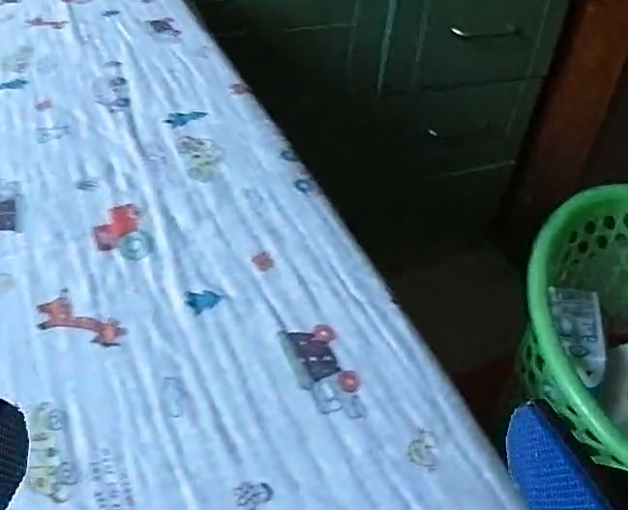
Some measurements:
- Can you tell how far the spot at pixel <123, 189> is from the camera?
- 364 millimetres
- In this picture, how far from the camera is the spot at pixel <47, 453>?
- 242 millimetres
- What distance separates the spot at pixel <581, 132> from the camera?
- 1096 millimetres
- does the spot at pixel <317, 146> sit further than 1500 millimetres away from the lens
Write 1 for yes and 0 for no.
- 0
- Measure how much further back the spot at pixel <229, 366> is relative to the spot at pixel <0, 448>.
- 192 millimetres
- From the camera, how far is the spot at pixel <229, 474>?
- 247 millimetres
